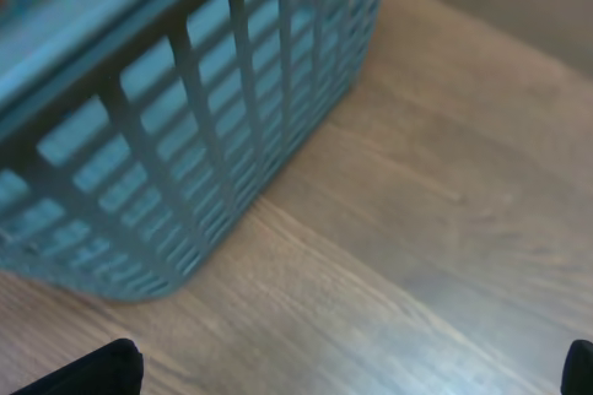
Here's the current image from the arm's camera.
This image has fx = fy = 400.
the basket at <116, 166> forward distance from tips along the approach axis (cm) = 9
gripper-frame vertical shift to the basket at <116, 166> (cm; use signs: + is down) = -2
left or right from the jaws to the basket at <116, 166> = left
